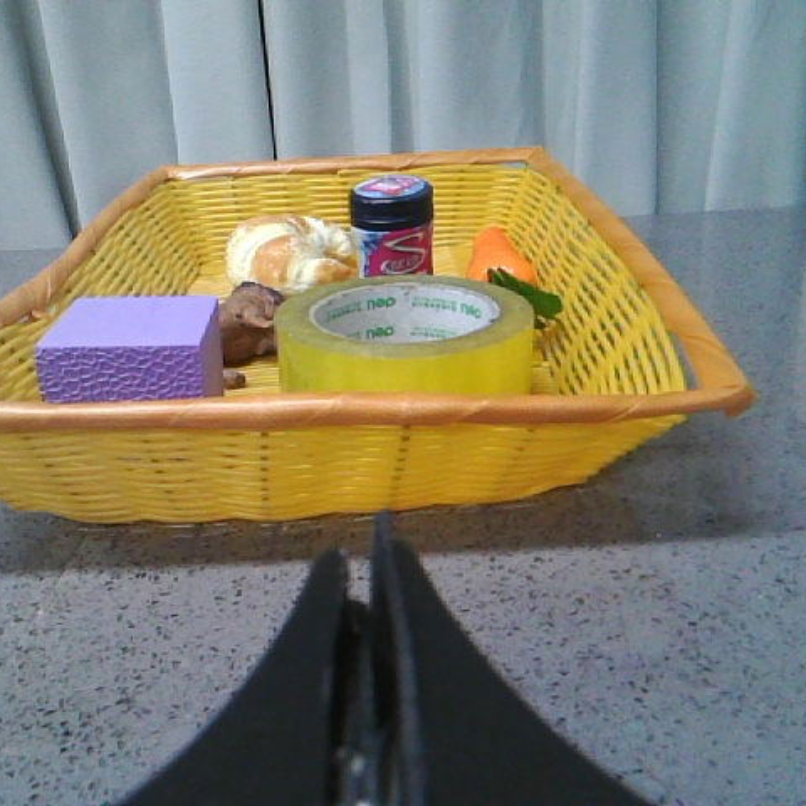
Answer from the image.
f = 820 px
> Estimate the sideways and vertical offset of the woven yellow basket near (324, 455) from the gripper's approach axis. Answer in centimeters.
1.3 centimeters to the left, then 4.8 centimeters down
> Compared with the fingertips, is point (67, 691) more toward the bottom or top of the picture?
bottom
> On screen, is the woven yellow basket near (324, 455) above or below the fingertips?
above
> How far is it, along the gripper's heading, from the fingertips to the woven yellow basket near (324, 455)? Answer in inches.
6.0 inches
